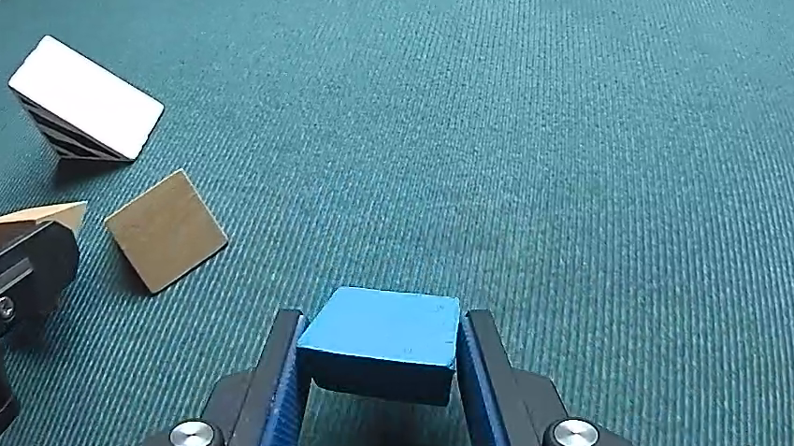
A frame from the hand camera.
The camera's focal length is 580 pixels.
Determine the physical width of the blue block. (Unit: mm) Leave out the unit. Answer: 30
depth of the blue block
(Unit: mm) Leave out the unit. Answer: 109
